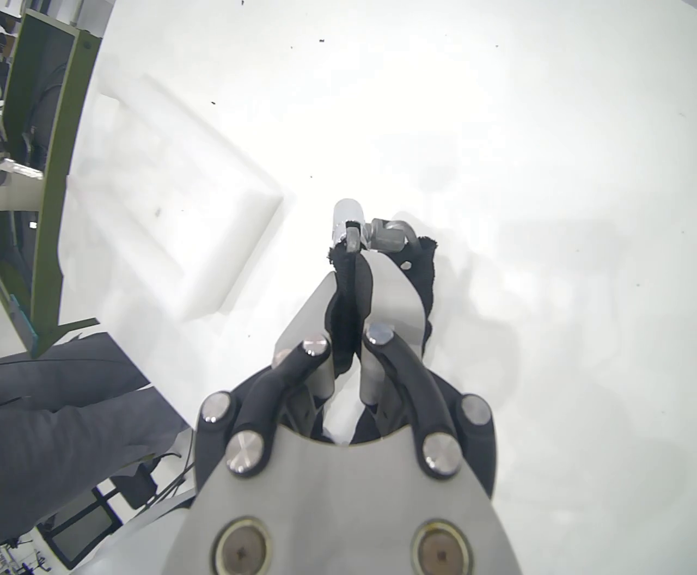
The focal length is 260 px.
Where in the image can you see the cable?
(348,316)

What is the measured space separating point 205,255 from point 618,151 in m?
0.309

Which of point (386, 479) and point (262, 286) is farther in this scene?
point (262, 286)

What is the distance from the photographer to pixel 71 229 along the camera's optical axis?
39.5cm

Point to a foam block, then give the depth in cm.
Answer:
(164,218), 28.4 cm

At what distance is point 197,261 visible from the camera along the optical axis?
23.1 centimetres

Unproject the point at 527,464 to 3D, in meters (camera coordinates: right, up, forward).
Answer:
(0.140, -0.146, 0.193)

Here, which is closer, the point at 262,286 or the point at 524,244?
the point at 524,244

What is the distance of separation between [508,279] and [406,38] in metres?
0.193

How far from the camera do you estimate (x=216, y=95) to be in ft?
0.832

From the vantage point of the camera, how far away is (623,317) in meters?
0.159

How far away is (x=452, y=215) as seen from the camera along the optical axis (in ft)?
0.628

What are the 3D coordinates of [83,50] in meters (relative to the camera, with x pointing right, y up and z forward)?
(-0.421, 0.359, 0.356)

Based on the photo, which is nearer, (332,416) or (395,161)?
(395,161)

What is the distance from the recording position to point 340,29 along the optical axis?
0.665 feet

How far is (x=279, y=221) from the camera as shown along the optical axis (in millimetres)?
247

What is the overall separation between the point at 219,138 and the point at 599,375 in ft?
1.234

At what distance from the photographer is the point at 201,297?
9.96 inches
